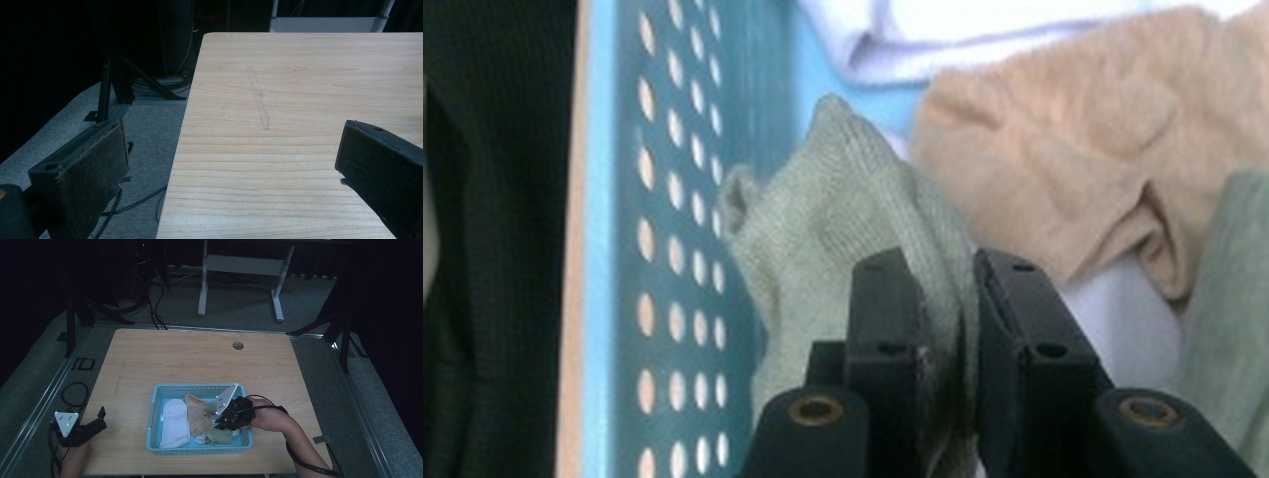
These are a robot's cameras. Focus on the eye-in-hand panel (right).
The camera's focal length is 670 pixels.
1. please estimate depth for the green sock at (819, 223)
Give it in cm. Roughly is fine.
12cm
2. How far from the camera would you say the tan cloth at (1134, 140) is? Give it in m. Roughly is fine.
0.18m
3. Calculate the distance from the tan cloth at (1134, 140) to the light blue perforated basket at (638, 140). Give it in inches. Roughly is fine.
5in
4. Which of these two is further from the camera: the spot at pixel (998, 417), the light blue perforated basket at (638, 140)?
The light blue perforated basket at (638, 140)
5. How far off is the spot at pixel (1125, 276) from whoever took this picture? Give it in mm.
176mm
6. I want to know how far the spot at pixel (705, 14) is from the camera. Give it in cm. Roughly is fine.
19cm
